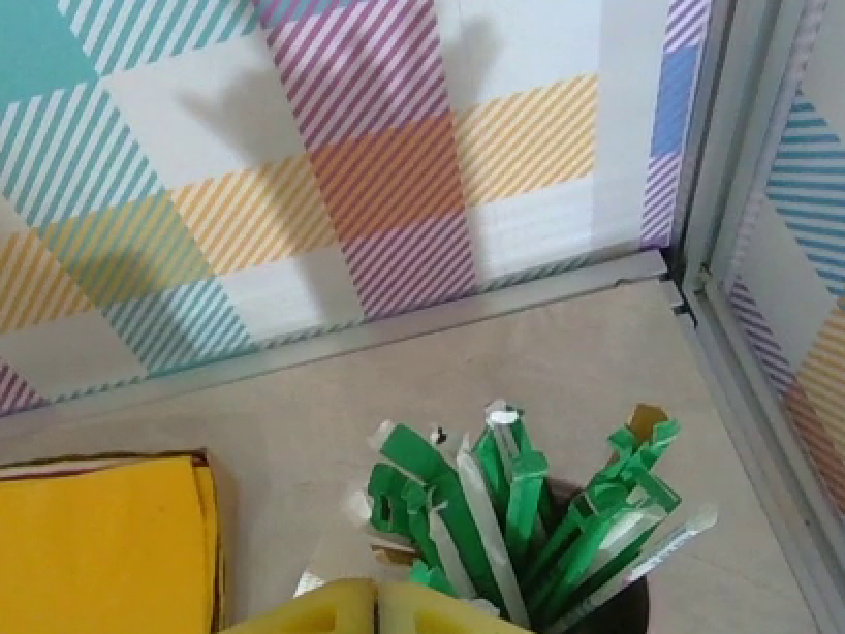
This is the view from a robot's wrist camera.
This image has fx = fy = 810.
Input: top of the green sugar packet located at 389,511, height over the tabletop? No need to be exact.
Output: 0.21 m
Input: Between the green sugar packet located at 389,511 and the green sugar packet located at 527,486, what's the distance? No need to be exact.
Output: 0.05 m
